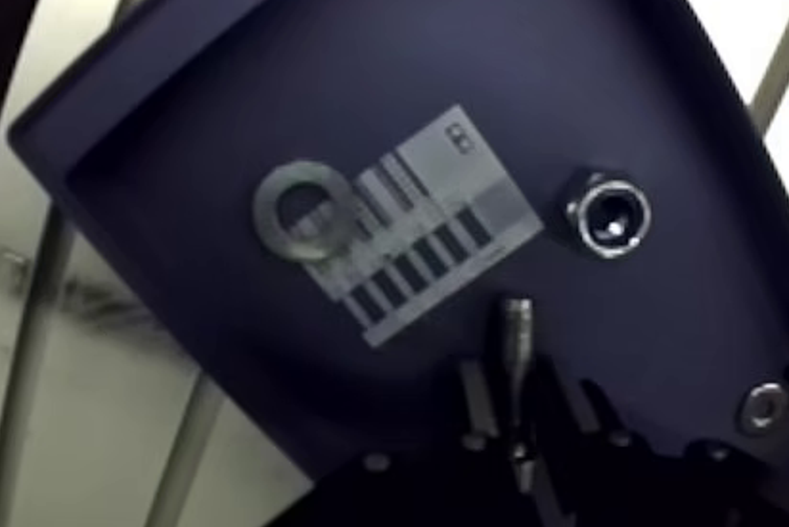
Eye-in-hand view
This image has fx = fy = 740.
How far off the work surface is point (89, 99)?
About 3 cm.
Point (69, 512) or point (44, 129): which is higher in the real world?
Point (44, 129).
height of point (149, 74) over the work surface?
About 3 cm.
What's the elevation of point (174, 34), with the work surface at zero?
About 3 cm.
